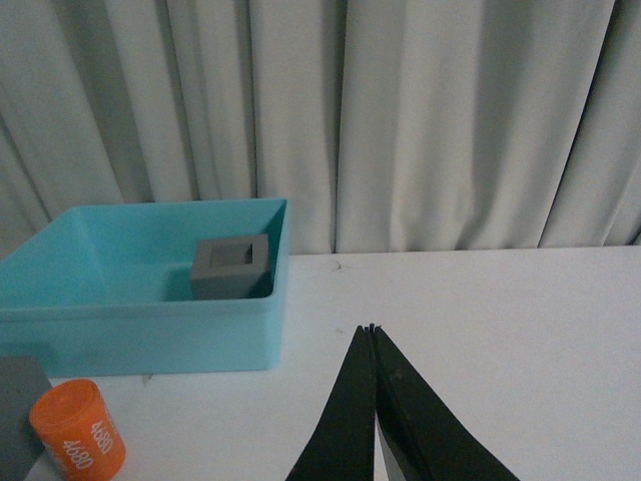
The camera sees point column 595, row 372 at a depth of 16.3 in.
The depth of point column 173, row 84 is 19.6 in.
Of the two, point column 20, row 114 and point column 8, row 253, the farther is point column 8, row 253.
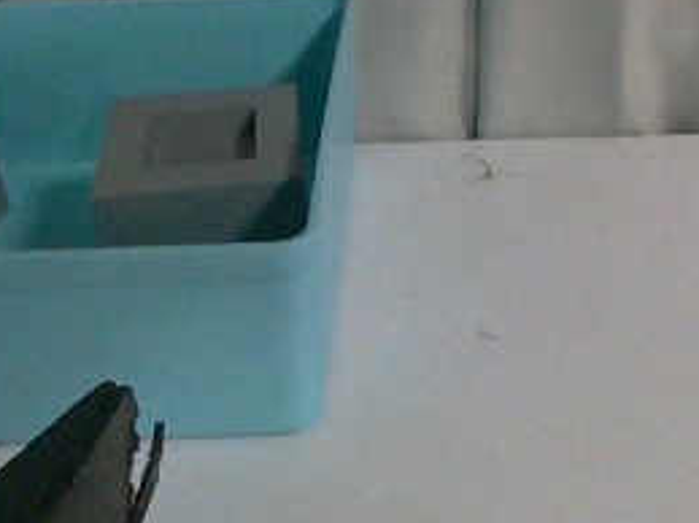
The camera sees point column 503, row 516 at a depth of 16.3 in.
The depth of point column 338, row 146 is 19.5 in.
